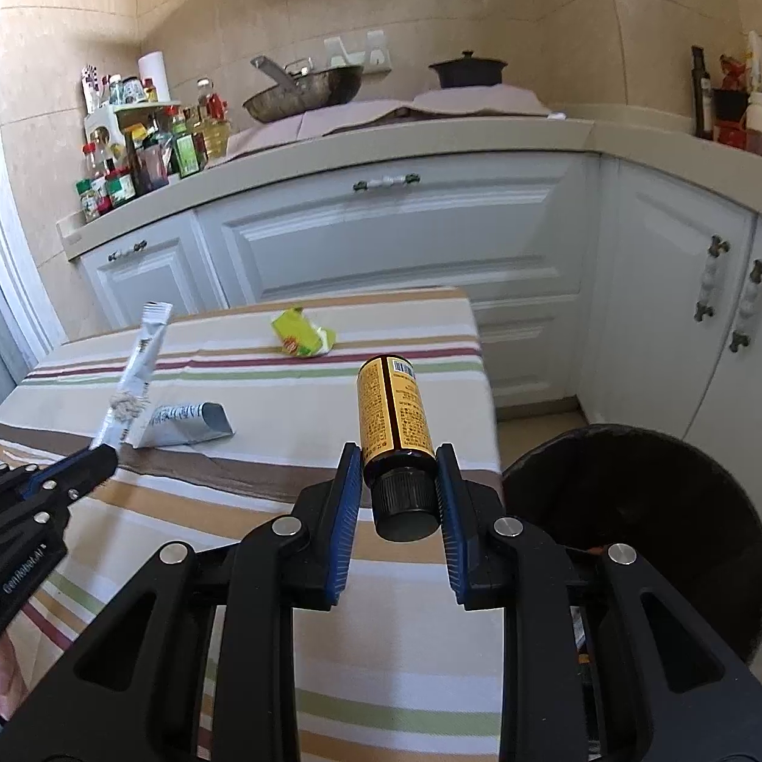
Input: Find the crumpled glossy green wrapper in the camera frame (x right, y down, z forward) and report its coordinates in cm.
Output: [-8.9, -2.6, 33.0]
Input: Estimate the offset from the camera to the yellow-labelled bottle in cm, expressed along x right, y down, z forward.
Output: [-0.2, 1.5, 12.1]
